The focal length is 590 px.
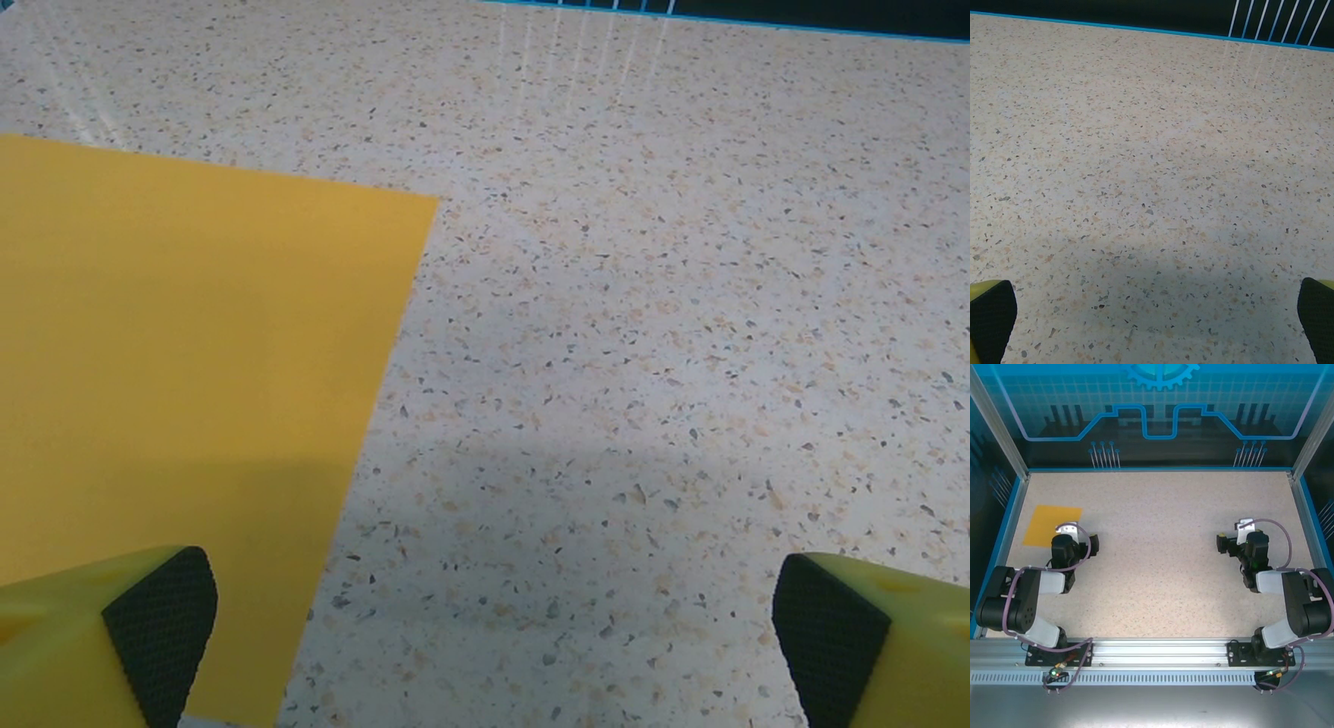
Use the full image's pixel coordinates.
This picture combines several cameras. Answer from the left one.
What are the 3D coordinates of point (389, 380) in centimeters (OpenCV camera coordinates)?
(-3.1, 0.6, 18.9)

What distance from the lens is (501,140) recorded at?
0.894ft

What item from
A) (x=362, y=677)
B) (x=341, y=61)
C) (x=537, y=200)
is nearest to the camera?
(x=362, y=677)

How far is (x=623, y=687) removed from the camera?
0.460ft

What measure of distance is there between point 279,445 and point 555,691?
0.328 feet

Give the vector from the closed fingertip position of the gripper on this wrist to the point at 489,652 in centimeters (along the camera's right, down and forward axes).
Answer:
(0.0, 3.6, 5.0)

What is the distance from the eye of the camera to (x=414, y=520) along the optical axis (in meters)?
0.16

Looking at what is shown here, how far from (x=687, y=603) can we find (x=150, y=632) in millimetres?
126

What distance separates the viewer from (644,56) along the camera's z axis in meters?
0.33

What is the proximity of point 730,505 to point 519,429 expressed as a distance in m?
0.06

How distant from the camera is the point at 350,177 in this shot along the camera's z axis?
0.25 metres

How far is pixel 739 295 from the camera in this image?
22.2 centimetres

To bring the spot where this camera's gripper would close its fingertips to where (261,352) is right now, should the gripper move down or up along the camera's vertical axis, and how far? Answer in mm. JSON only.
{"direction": "up", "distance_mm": 38}

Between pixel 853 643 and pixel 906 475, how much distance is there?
0.13 meters

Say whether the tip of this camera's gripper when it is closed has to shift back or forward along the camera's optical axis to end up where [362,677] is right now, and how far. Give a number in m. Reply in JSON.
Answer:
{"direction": "forward", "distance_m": 0.045}

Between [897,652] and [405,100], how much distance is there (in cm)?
28.7

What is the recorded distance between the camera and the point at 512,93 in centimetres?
29.8

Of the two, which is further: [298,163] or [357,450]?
[298,163]

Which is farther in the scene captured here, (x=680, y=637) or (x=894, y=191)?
(x=894, y=191)

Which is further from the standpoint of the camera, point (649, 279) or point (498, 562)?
point (649, 279)

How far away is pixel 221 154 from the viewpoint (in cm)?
25.5

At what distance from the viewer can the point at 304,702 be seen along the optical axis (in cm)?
13.4

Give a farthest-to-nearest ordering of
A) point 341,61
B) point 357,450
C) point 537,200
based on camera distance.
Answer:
point 341,61 > point 537,200 > point 357,450

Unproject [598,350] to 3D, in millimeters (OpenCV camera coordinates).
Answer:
(38, -4, 201)

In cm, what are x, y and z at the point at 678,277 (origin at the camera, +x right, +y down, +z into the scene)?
(7.4, -3.3, 22.5)

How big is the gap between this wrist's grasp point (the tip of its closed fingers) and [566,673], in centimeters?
6.6

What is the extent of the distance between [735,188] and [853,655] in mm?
229
